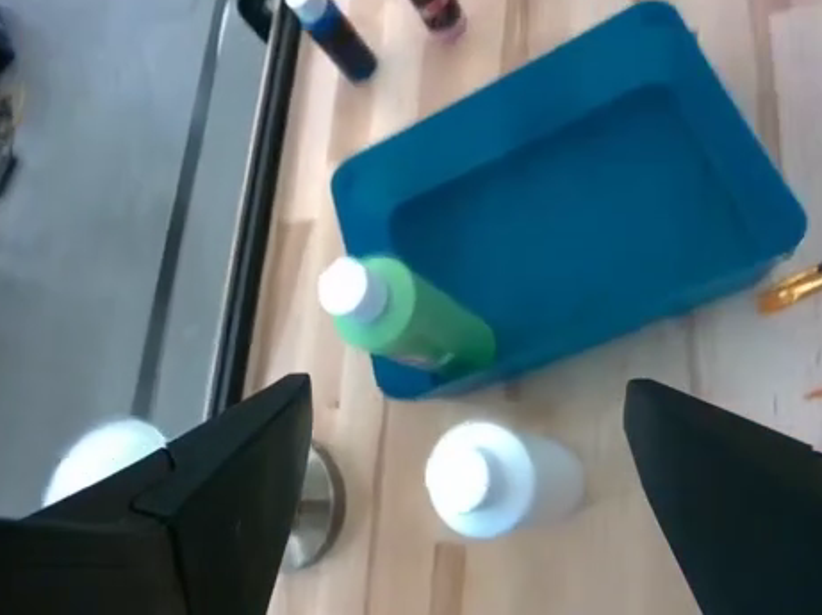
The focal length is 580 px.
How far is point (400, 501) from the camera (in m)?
0.406
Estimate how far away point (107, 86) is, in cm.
227.8
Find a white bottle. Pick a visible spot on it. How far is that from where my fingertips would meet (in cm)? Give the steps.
Where the fingertips would meet: at (470, 400), depth ≈ 11.0 cm
White bottle: at (500, 478), depth ≈ 23.9 cm
Forward = object depth − fingertip depth = 23.9 − 11.0 = 12.9 cm
Right of the fingertips ≈ 2.4 cm
Down from the fingertips ≈ 5.5 cm
Total distance = √(forward² + right² + down²) = √(12.9² + 2.4² + 5.5²) = 14.2 cm
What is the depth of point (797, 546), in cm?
6.5
